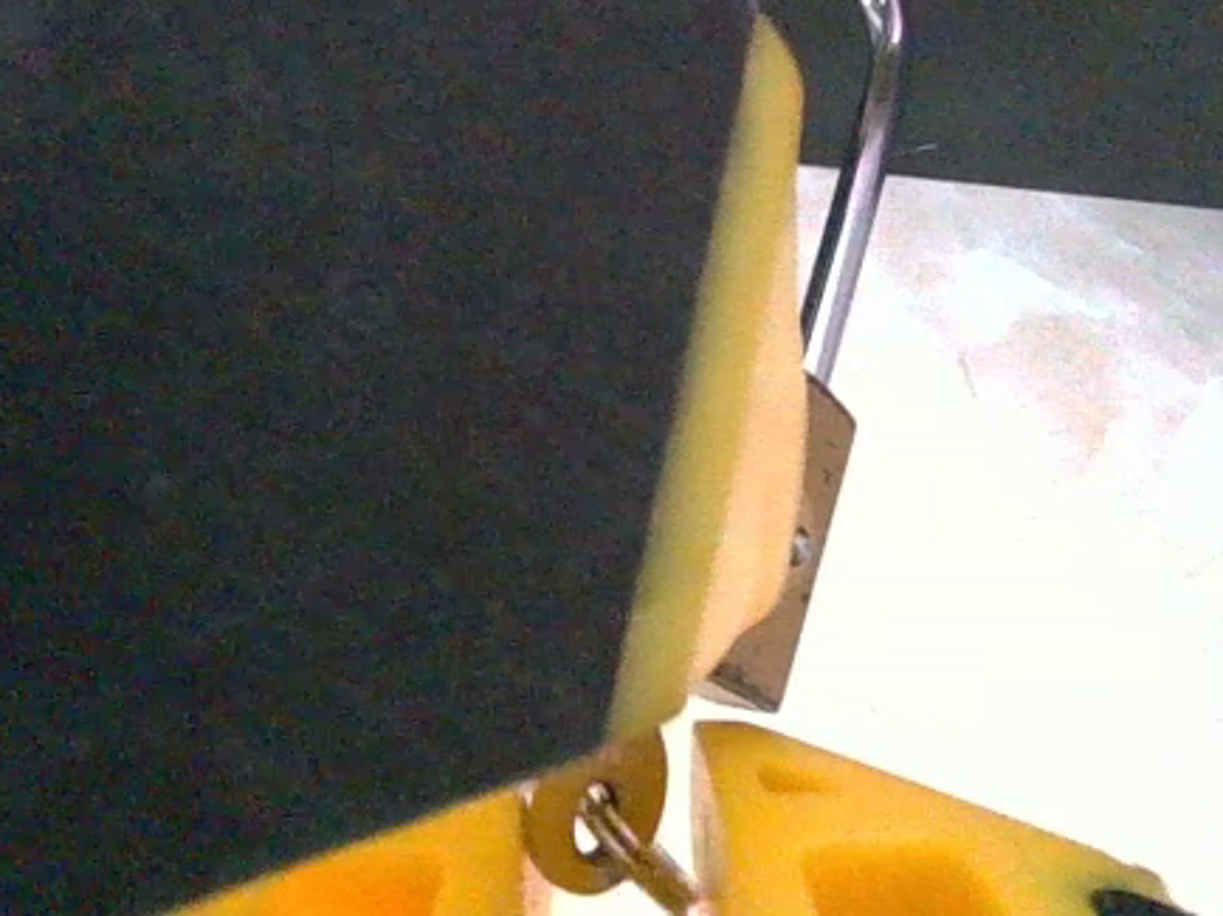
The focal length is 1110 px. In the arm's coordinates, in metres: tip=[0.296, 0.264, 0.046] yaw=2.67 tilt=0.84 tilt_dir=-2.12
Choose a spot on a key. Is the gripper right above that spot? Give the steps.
Key: pixel (587, 821)
Where the gripper would land: (627, 771)
Offset right in the picture ≈ -0.005 m
Offset up in the picture ≈ -0.004 m
Picture right, in the arm's axes = (cos(yaw), sin(yaw)) = (cos(2.67), sin(2.67)) = (-0.891, 0.454)
Picture up, in the arm's axes = (-sin(yaw), cos(yaw)) = (-0.454, -0.891)
Move = offset right × picture right + offset up × picture up = -0.005 × (-0.891, 0.454) + (-0.004) × (-0.454, -0.891) = (0.006, 0.001) m
Target = tip + move = (0.296, 0.264) + (0.006, 0.001) = (0.302, 0.265) m
Distance to move = √(0.006² + 0.001²) = 0.006 m
Lined up (within 0.02 m)? 0.006 < 0.02, so yes
